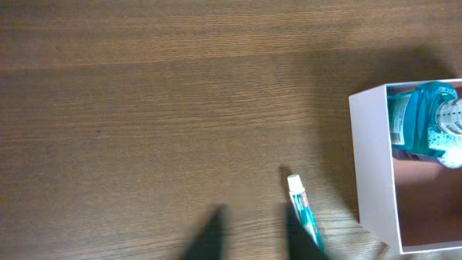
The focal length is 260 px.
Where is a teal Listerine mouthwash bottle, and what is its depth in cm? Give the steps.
Location: (434, 116)
Edges: (429, 83), (451, 142)
Size in pixels = sqrt((451 - 429)^2 + (142 - 83)^2) = 63 px
Physical size: about 6.3 cm
Depth = focal length * physical size / size in pixels = 260 * 6.3 / 63 = 26.0 cm
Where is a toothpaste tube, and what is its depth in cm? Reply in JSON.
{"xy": [297, 191], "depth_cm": 35.2}
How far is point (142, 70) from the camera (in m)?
0.363
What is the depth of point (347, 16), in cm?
38.9
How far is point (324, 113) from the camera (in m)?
0.380
